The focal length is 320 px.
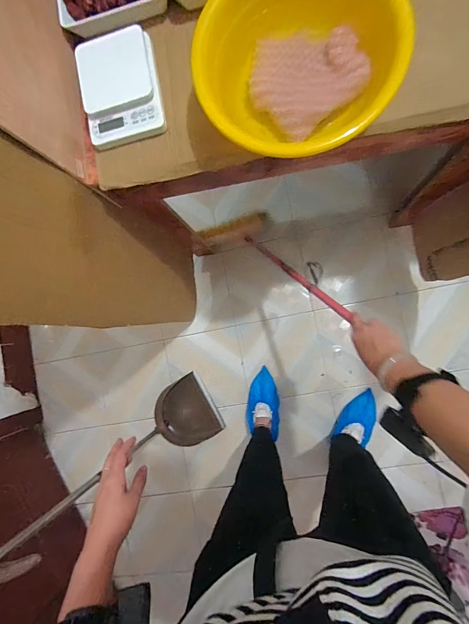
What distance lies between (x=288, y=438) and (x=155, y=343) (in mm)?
646

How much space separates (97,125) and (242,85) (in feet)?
0.842

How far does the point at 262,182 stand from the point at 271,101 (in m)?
0.747

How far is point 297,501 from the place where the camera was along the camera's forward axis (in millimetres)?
1167

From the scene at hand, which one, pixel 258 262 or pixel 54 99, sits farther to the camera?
pixel 258 262

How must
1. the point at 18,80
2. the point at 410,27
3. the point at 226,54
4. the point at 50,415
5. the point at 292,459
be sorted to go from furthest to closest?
1. the point at 50,415
2. the point at 292,459
3. the point at 226,54
4. the point at 18,80
5. the point at 410,27

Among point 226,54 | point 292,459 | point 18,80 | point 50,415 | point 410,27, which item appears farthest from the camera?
point 50,415

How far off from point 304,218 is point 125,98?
785mm

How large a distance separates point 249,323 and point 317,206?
0.501 meters

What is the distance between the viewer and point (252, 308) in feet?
4.081

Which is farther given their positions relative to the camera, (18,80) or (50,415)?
(50,415)

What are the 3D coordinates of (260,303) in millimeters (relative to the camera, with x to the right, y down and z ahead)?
(99, -32, 1234)

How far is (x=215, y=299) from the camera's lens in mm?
1265

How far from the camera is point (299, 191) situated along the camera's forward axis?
1.171m

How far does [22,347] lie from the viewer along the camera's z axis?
4.273 feet

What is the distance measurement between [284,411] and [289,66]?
107.6cm

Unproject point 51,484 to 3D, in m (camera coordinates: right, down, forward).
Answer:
(-0.748, 0.706, 1.298)

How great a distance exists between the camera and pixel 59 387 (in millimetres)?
1356

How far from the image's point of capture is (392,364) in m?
0.457

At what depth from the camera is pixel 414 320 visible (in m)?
1.164

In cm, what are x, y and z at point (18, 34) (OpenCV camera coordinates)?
(-30.2, -38.9, 44.5)

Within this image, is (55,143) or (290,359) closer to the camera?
(55,143)

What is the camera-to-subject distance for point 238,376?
1.250 metres
